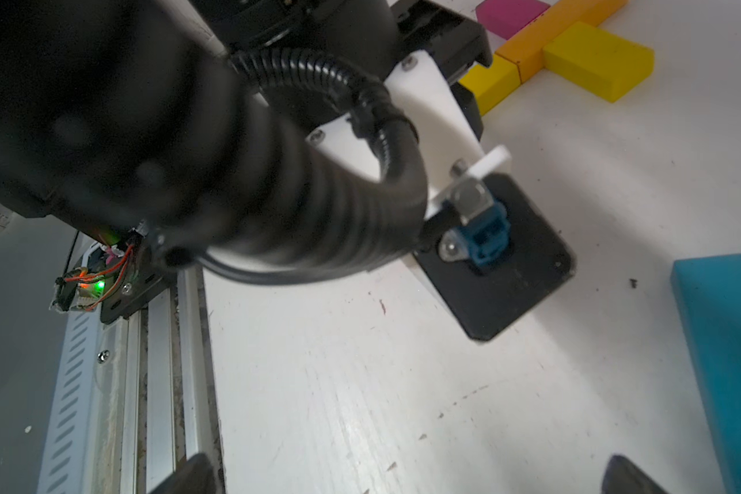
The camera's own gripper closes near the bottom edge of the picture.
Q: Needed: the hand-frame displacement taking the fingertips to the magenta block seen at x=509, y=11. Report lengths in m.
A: right 0.082 m, up 0.111 m, forward 0.283 m
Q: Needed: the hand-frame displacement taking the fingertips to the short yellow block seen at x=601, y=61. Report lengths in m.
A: right 0.119 m, up 0.081 m, forward 0.193 m
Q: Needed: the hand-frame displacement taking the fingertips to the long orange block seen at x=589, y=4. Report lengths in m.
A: right 0.126 m, up 0.112 m, forward 0.241 m
